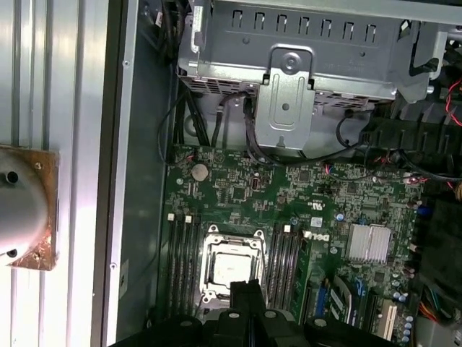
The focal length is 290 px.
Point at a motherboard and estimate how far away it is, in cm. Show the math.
Position in the image: (321, 233)
Edge pixels: (162, 230), (407, 257)
Apparent size = √((407 − 162)² + (257 − 230)²) = 246 px
Actual size ≈ 30.2 cm
Depth = focal length × actual size ÷ apparent size = 290 × 30.2 ÷ 246 = 35.6 cm
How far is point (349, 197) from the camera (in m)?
0.34
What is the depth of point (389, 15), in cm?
17.7
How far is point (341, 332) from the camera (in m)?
0.10
